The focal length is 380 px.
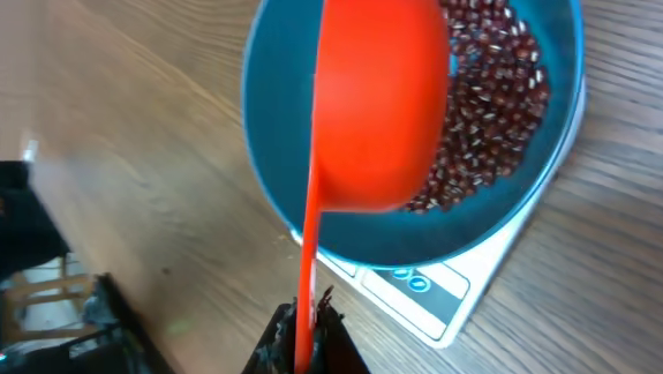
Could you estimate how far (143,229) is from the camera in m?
0.510

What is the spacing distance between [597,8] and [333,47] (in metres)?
0.192

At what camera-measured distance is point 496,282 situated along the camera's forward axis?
0.242 metres

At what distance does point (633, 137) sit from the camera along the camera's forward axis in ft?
0.651

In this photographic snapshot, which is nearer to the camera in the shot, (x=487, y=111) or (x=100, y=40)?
(x=487, y=111)

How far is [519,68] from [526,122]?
1.03 inches

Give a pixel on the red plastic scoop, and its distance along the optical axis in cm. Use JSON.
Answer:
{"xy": [377, 97], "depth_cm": 8.7}

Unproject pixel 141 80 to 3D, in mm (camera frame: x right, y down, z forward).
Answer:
(-253, -142, 485)

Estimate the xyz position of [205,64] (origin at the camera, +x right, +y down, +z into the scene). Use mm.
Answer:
(-137, -134, 401)

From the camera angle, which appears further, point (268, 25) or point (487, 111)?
point (268, 25)

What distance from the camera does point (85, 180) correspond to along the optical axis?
24.33 inches

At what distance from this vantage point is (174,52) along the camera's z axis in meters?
0.435

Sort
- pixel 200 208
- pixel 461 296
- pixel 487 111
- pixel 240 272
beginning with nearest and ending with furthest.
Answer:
1. pixel 487 111
2. pixel 461 296
3. pixel 240 272
4. pixel 200 208

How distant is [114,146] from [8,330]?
1644 millimetres

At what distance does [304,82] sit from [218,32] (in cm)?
19.8

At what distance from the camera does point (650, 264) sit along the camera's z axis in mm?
198

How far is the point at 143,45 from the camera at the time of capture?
0.474 metres

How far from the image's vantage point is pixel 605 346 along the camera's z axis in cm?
21.1
